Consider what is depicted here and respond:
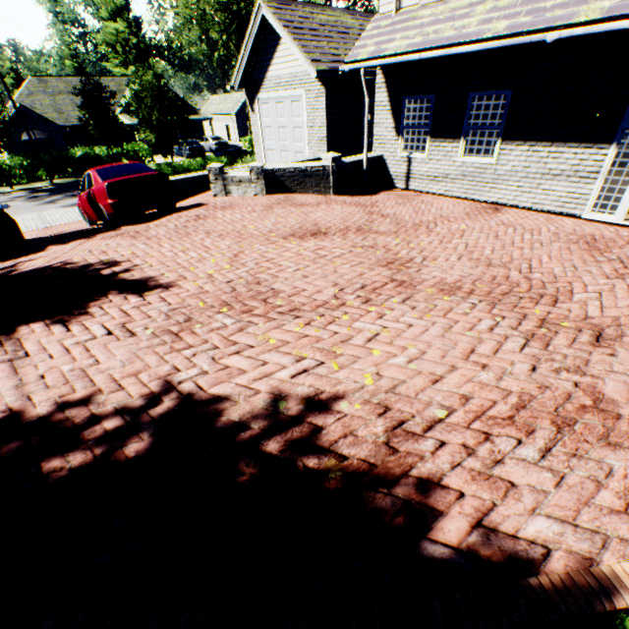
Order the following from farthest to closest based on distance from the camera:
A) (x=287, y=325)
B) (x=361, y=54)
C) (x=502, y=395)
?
(x=361, y=54), (x=287, y=325), (x=502, y=395)

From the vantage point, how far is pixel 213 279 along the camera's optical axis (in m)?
5.17

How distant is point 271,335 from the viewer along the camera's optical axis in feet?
12.7

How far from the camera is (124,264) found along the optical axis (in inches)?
233

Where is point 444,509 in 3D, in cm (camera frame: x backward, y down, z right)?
(-221, 137, 91)

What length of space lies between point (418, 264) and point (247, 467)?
4396mm

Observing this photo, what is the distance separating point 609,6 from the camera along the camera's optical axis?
5227 millimetres

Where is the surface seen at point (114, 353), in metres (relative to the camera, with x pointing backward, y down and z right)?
(-3.71, 0.46, -2.36)

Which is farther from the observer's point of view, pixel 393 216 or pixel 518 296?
pixel 393 216

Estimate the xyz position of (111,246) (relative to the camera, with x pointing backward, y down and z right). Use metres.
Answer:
(-6.82, -1.48, -4.40)

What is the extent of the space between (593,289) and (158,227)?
28.8 feet

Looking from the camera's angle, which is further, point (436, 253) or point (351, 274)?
point (436, 253)

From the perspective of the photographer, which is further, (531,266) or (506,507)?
(531,266)

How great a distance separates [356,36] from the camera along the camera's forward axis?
41.7ft

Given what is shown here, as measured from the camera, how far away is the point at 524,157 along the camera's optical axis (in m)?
7.78

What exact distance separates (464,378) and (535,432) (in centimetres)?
73

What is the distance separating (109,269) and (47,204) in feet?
57.8

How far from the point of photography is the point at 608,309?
4324 mm

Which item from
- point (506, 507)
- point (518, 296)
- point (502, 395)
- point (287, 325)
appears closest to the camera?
point (506, 507)

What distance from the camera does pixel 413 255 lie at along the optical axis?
592 cm

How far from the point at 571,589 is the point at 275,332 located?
10.4ft

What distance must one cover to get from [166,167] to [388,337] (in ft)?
56.9

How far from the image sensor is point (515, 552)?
199 centimetres
